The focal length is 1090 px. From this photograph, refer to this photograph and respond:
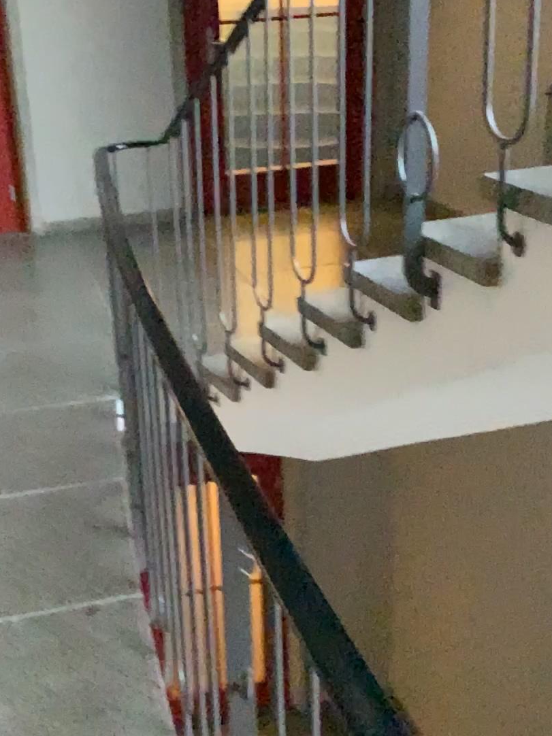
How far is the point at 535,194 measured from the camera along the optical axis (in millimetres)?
1956

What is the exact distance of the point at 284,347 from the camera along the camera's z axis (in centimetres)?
328

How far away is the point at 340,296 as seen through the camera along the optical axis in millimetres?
2870

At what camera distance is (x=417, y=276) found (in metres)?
2.43

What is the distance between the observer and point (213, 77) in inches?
128

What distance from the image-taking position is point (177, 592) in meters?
2.19

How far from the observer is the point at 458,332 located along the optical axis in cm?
238

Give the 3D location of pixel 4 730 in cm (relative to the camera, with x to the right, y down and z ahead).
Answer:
(-59, 78, 230)

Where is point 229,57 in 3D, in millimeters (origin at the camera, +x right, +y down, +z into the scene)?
(-138, -898, 3147)

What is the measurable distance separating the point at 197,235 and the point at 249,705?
2.26m

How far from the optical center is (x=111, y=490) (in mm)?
3387

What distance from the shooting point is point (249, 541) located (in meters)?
1.43

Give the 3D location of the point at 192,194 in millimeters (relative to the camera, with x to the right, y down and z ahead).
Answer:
(-272, -566, 3546)
